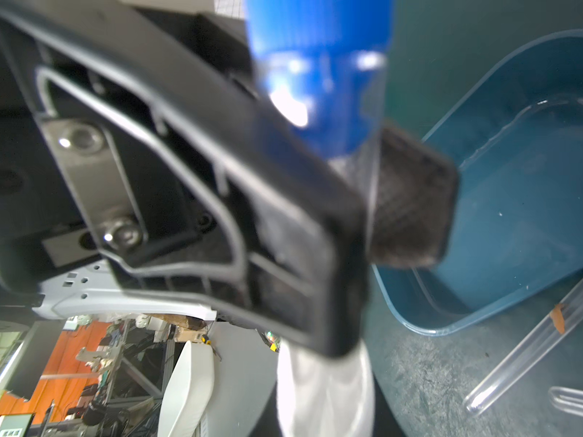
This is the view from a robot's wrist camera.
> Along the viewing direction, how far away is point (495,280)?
0.210m
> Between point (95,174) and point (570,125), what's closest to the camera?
point (95,174)
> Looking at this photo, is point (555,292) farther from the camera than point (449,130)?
no
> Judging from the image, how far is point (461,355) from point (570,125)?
0.222m
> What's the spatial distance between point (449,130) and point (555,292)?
0.163m
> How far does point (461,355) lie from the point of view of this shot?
0.219m
